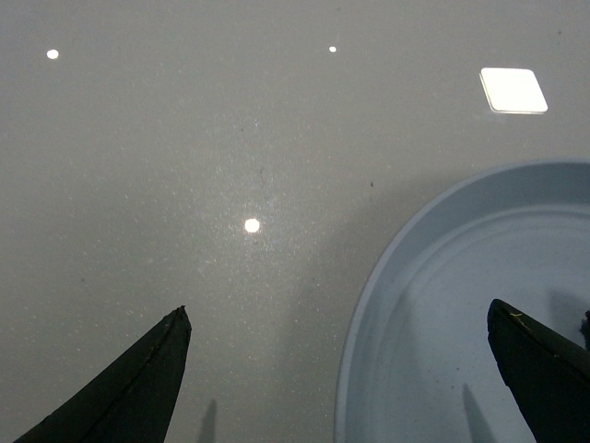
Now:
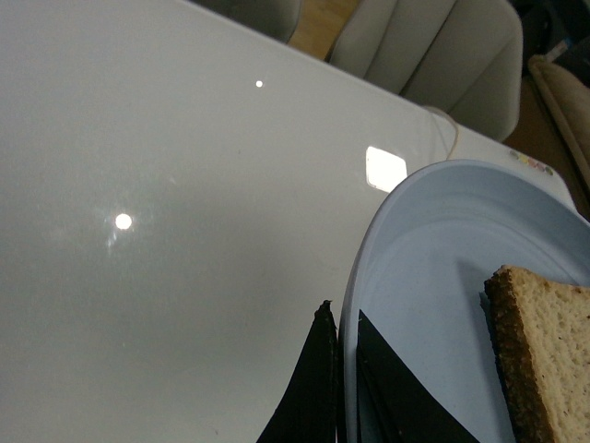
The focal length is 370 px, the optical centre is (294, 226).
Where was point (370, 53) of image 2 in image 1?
out of view
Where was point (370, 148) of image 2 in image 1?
out of view
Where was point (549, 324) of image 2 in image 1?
out of view
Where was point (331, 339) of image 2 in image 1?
on the gripper
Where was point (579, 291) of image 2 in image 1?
out of view
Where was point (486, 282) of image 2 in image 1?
moved
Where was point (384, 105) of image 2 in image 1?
out of view
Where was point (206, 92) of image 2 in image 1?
out of view
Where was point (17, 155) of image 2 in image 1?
[201, 146]
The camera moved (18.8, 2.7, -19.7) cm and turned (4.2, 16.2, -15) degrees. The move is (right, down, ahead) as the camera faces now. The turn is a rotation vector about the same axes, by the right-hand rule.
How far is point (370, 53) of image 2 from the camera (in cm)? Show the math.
In image 1: out of view, so can't triangulate
Depth by eye ≈ 76.4 cm
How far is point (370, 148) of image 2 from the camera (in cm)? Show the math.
In image 1: out of view, so can't triangulate
Depth by eye ≈ 59.1 cm
